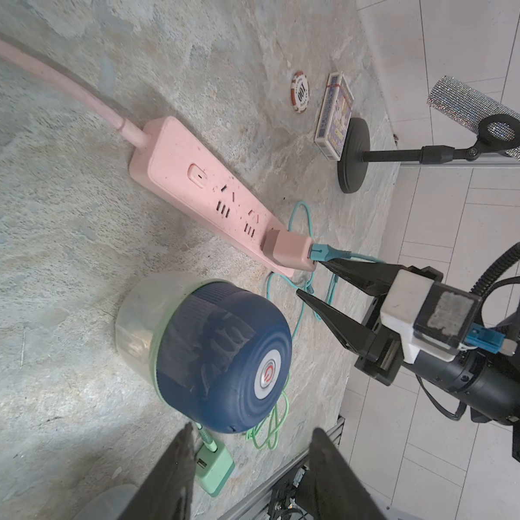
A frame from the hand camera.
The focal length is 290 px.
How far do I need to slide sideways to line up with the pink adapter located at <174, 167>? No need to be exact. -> 5cm to the left
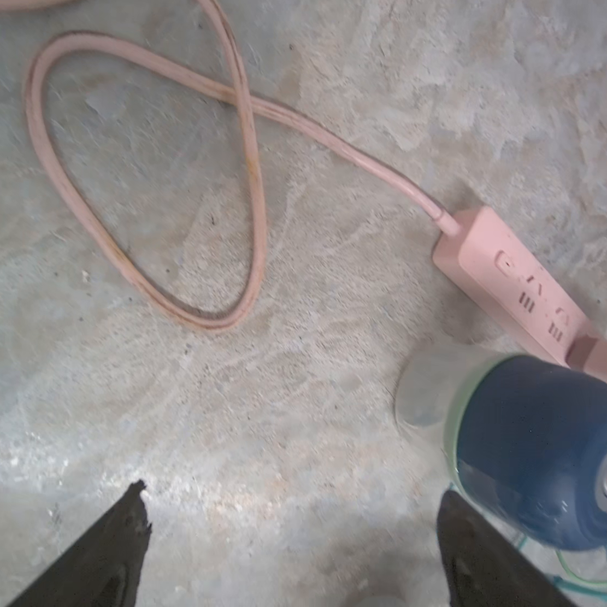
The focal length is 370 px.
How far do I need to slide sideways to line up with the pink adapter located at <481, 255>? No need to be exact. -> 13cm to the right
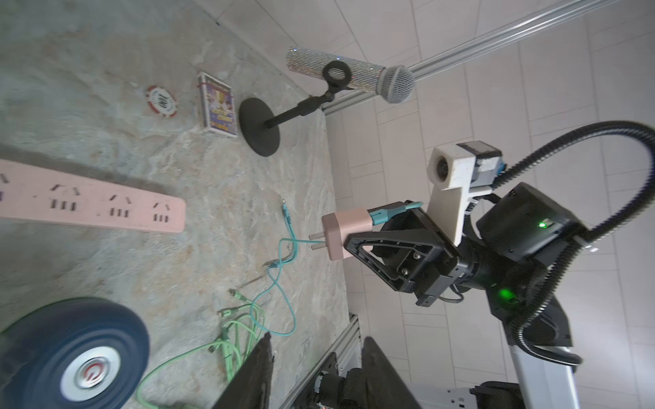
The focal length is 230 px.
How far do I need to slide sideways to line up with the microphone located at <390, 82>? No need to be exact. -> 11cm to the right
